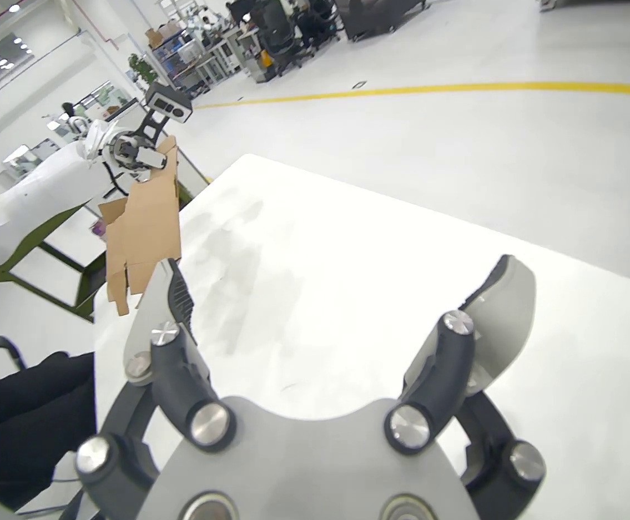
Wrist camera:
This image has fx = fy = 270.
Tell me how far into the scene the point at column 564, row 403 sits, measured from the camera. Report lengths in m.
From the viewpoint of this photo, the point at column 564, row 403 is 0.19 metres away.

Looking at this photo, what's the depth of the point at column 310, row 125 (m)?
From the lens, the point at column 310, row 125 is about 2.23 metres away.

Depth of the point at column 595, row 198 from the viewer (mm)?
Seen from the camera, the point at column 595, row 198 lies at a depth of 820 millimetres.

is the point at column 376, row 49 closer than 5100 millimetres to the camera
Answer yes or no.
Yes.

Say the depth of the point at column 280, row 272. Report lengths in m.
From where the picture was taken, the point at column 280, row 272 is about 0.43 metres away.

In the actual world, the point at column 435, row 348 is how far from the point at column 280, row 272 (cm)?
The vector from the point at column 435, row 348 to the point at column 280, row 272 has a length of 37 centimetres.

